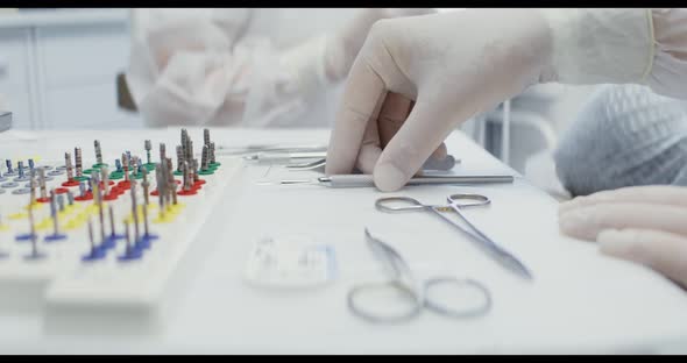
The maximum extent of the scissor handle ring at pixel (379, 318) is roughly 3.4 cm.
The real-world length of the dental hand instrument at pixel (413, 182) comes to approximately 15.6 cm.
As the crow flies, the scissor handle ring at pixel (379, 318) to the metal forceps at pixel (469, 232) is 10.8 cm.
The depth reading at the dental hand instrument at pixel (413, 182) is 61.9 cm.
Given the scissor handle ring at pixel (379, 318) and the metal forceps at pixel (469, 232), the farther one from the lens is the metal forceps.
